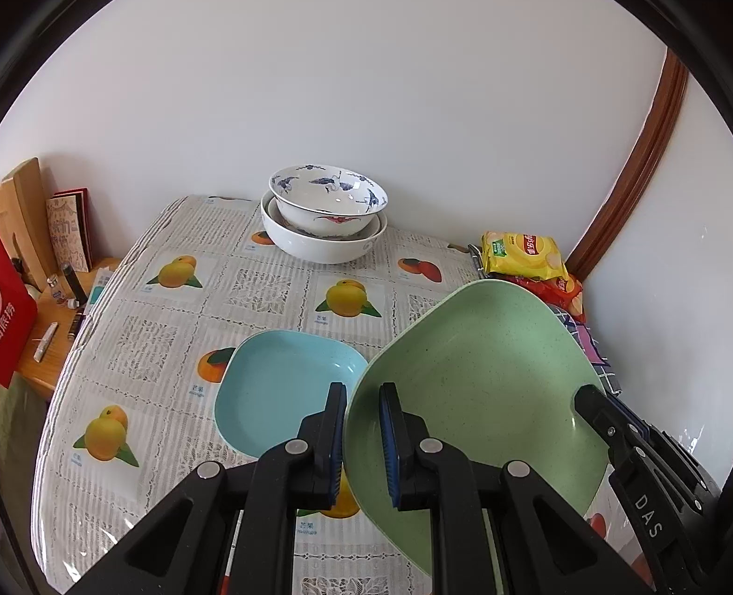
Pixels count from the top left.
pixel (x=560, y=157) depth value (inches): 18.4
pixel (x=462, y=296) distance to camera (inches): 5.5
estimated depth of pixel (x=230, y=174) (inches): 18.4
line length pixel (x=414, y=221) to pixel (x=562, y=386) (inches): 19.2
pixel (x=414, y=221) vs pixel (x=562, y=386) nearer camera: pixel (x=562, y=386)
